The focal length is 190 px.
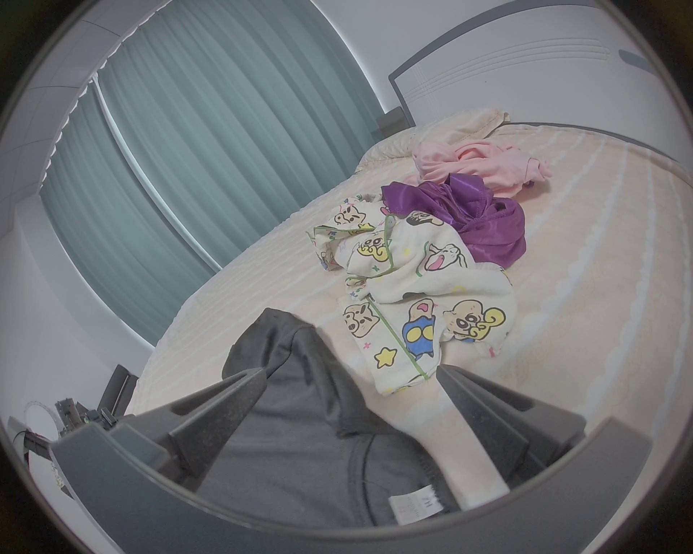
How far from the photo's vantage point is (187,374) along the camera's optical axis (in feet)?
1.11

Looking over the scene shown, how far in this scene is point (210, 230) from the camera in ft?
4.07

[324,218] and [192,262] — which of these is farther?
[192,262]

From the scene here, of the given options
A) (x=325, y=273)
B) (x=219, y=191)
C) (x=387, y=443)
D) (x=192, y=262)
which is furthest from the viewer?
(x=192, y=262)

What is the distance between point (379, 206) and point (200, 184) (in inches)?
58.65

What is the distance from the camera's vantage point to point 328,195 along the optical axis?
88.9 cm

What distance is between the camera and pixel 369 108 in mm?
1119

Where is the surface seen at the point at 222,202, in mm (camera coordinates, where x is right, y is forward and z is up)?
(-910, 1176, 551)

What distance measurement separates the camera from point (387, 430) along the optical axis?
4.47 inches

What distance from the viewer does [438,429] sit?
10.2 cm

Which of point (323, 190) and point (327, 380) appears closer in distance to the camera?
point (327, 380)

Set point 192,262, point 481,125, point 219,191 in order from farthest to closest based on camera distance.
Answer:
1. point 192,262
2. point 219,191
3. point 481,125

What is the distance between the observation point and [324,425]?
0.14 m

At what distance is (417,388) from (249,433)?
187 mm

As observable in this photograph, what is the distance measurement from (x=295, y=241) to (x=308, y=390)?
1.660 ft

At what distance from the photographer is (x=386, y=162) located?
2.464 feet

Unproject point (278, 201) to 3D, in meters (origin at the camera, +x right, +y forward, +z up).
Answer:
(-0.503, 1.286, 0.566)

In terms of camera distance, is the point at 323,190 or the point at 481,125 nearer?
the point at 481,125

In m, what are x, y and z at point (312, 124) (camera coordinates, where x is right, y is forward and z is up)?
(-0.234, 1.077, 1.074)

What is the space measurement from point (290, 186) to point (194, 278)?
116.1 cm

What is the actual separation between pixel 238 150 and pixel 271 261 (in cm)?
107.0

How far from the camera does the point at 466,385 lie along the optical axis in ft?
0.21

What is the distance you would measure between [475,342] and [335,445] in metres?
0.14
